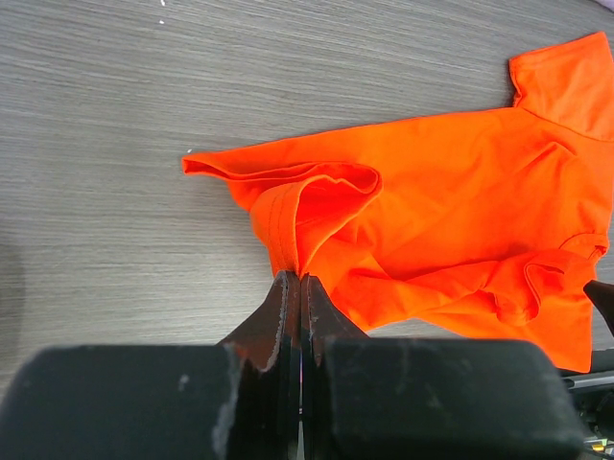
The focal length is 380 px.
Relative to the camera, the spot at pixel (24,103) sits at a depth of 27.2 cm.
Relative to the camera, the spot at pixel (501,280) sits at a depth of 40.4 cm.
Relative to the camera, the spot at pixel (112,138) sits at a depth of 29.3 cm.
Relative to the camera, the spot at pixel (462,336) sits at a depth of 43.2 cm.
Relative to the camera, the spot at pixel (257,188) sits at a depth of 31.5 cm.
